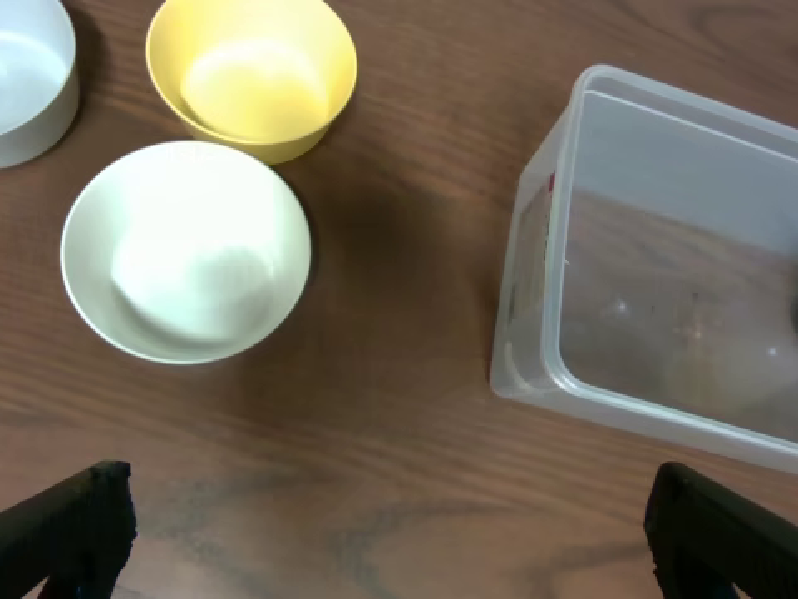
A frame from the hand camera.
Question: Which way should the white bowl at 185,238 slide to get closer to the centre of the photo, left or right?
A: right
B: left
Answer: A

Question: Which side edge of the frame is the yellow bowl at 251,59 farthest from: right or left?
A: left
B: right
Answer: B

